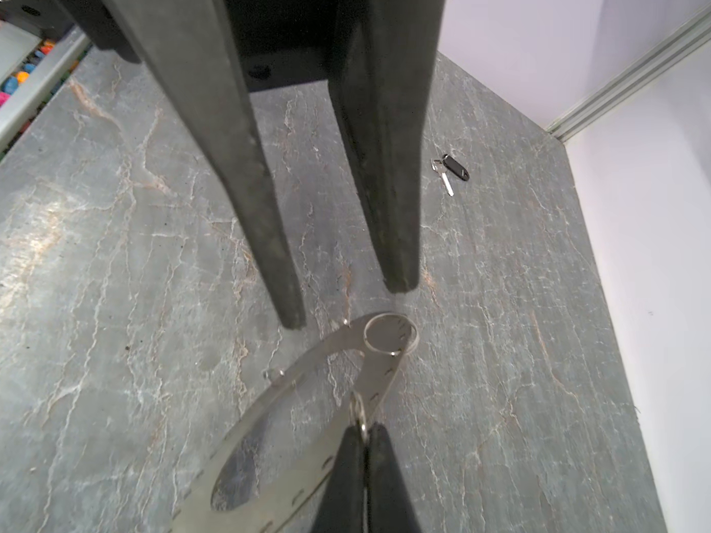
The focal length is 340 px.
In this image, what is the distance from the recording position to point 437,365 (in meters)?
0.330

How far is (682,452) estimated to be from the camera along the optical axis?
446 millimetres

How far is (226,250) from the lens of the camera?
0.880 ft

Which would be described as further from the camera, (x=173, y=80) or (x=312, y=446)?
(x=312, y=446)

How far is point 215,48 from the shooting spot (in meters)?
0.063

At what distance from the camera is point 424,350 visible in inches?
12.94

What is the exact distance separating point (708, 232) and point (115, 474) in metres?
0.717

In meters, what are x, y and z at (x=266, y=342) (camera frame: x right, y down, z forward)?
(-0.065, 0.052, 0.259)

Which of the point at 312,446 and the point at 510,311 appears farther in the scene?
the point at 510,311

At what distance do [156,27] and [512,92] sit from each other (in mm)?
774

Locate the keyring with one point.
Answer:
(291, 464)

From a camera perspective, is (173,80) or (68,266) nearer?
(173,80)

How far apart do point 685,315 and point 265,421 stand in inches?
22.87

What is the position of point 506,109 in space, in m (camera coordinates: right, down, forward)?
(0.281, -0.273, 0.619)

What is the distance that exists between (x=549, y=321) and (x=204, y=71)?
1.587ft

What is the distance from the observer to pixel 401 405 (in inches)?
11.65

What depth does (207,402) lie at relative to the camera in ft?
0.747

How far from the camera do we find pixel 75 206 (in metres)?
0.228

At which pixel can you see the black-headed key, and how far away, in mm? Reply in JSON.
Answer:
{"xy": [453, 168], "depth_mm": 458}
